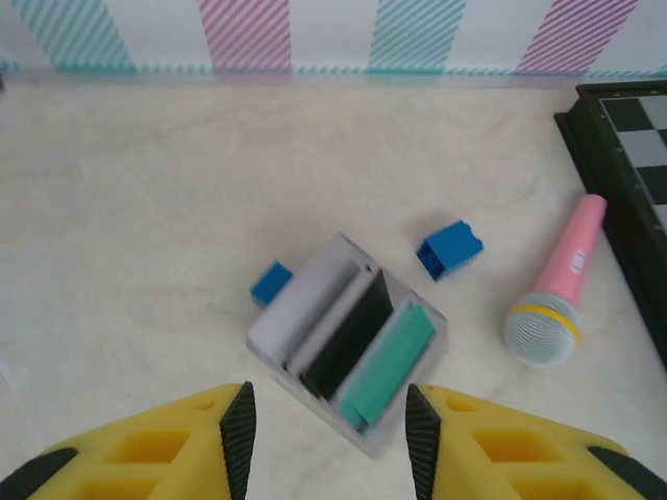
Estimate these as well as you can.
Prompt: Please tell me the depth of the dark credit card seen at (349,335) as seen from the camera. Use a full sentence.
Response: The z-distance from the camera to the dark credit card seen at (349,335) is 276 millimetres.

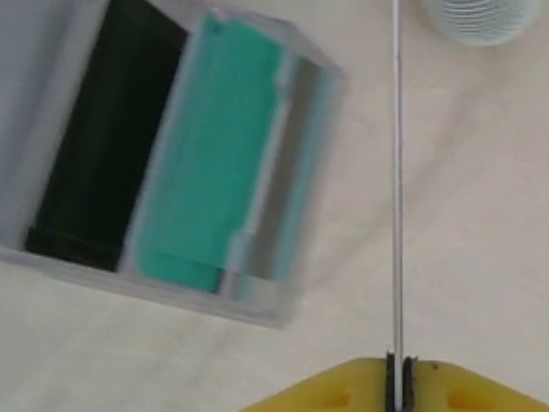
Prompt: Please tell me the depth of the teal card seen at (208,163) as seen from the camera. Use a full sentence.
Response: The z-distance from the camera to the teal card seen at (208,163) is 265 millimetres.

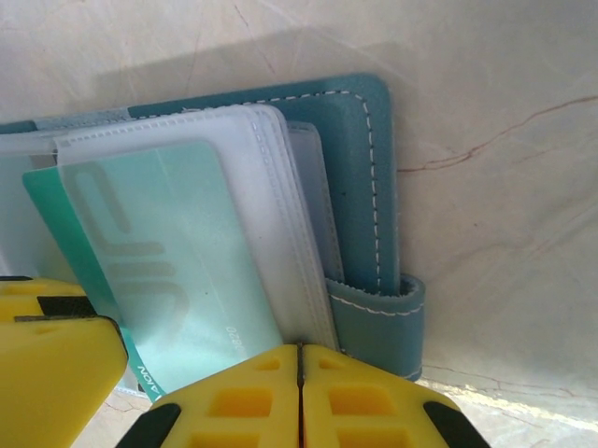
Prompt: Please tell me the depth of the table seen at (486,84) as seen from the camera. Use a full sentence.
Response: The z-distance from the camera to the table seen at (486,84) is 59 millimetres.

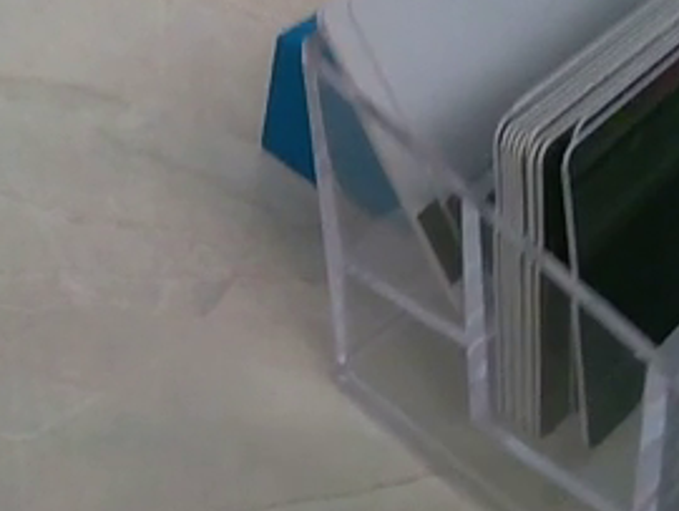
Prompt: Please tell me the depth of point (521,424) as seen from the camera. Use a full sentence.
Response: The z-distance from the camera to point (521,424) is 165 millimetres.

